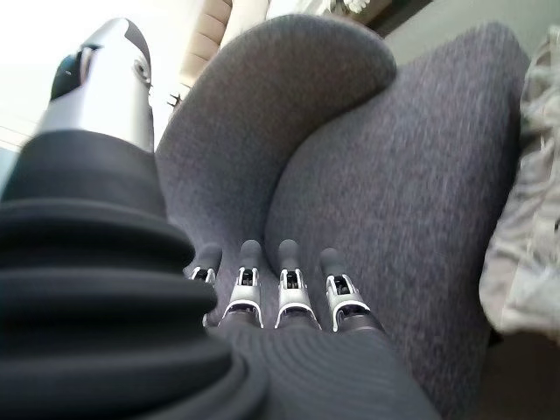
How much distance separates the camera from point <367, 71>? It's 20.9 inches away.
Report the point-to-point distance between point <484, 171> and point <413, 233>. I'd say 4.8 inches.
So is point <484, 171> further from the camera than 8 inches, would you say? Yes.
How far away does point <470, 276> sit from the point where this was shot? Estimated at 13.1 inches.
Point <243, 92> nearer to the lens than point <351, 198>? No.
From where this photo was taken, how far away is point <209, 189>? 30.9 inches from the camera.
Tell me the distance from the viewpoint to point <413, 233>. Close to 14.6 inches.
